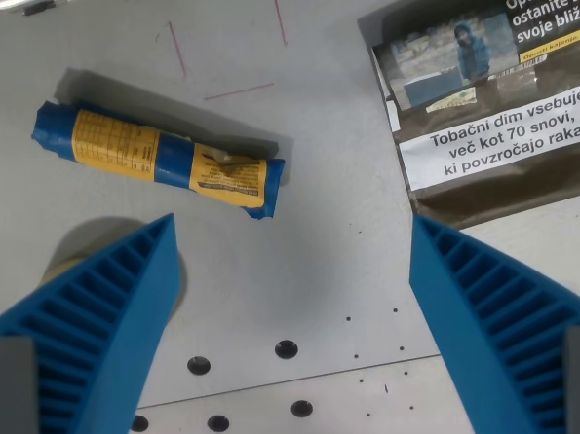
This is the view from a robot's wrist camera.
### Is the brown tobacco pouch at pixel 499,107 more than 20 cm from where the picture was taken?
Yes.

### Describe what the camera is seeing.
A gripper with blue ribbed fingers is over a pale grey surface with holes in it, with a rolled-up wrapper, a dark pouch and a partly hidden round object on it.

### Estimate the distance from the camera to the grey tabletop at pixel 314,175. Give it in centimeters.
About 39.8 cm.

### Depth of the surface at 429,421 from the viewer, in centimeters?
About 49.0 cm.

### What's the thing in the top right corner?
A tobacco pouch

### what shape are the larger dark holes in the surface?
Round

